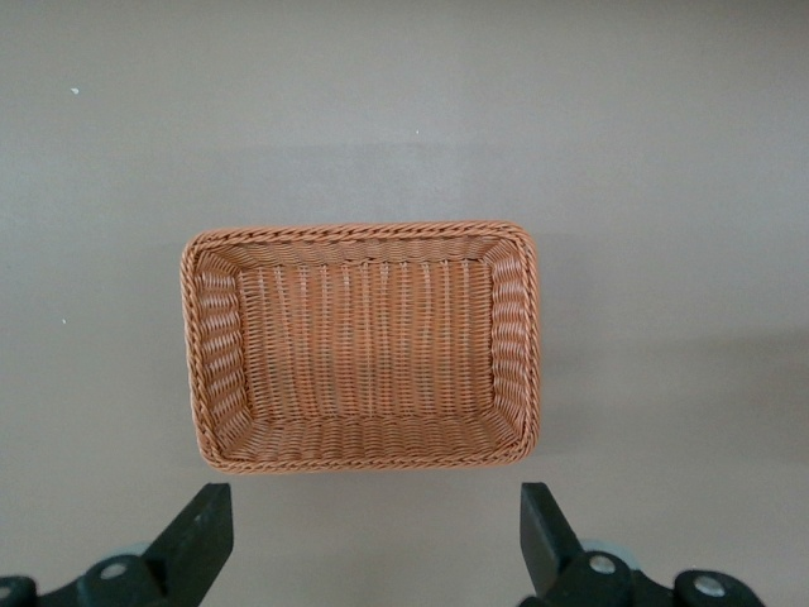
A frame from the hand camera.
The axial distance from the jaws to the basket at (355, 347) is 37.0 cm.
Relative to the end effector, the basket falls on the left.
